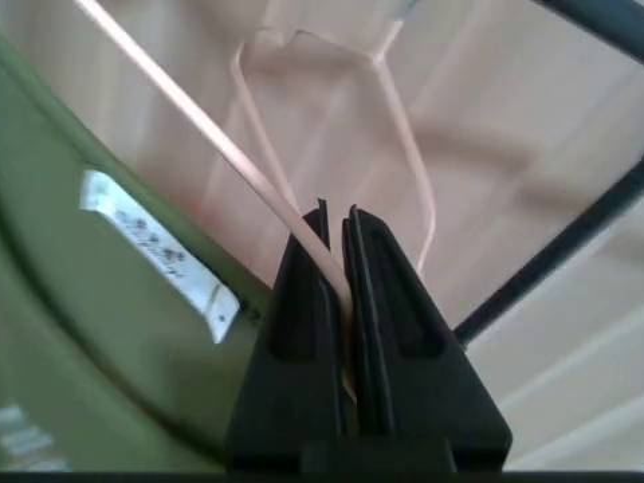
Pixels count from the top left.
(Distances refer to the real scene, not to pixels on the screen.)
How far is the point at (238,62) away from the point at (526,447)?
about 38 inches
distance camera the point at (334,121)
about 21 inches
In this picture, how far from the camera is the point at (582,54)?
about 19 inches
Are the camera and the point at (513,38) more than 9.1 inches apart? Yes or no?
yes
